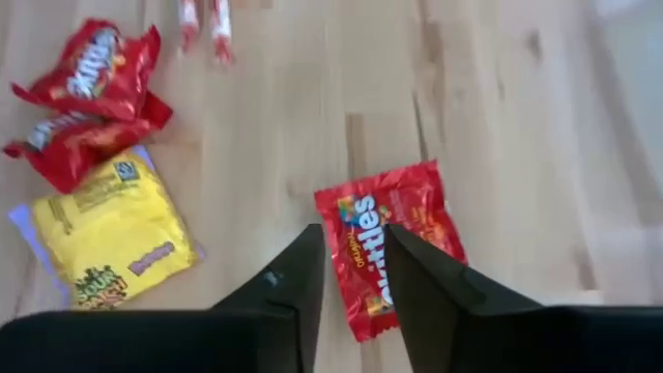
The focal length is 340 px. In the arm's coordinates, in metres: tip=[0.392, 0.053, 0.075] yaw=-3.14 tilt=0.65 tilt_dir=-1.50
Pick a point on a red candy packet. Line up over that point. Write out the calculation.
Red candy packet: pixel (397, 197)
Where the gripper would land: (356, 259)
Error right in the image: about 0.023 m
Error up in the image: about 0.034 m
Image right, in the arm's axes = (cos(yaw), sin(yaw)) = (cos(-3.14), sin(-3.14)) = (-1.000, -0.002)
Image up, in the arm's axes = (-sin(yaw), cos(yaw)) = (0.002, -1.000)
Move = error right * image right + error up * image up = 0.023 * (-1.000, -0.002) + 0.034 * (0.002, -1.000) = (-0.023, -0.034) m
Target = tip + move = (0.392, 0.053) + (-0.023, -0.034) = (0.369, 0.019) m
Distance to move = sqrt((-0.023)^2 + (-0.034)^2) = 0.041 m
Lined up to begin with (within 0.02 m)? 0.041 >= 0.02, so no
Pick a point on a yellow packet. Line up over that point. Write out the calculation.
Yellow packet: pixel (105, 233)
Where the gripper would land: (356, 259)
Error right in the image: about -0.129 m
Error up in the image: about 0.011 m
Image right, in the arm's axes = (cos(yaw), sin(yaw)) = (cos(-3.14), sin(-3.14)) = (-1.000, -0.002)
Image up, in the arm's axes = (-sin(yaw), cos(yaw)) = (0.002, -1.000)
Move = error right * image right + error up * image up = -0.129 * (-1.000, -0.002) + 0.011 * (0.002, -1.000) = (0.129, -0.011) m
Target = tip + move = (0.392, 0.053) + (0.129, -0.011) = (0.521, 0.042) m
Distance to move = sqrt(0.129^2 + (-0.011)^2) = 0.129 m
Lined up to begin with (within 0.02 m)? 0.129 >= 0.02, so no
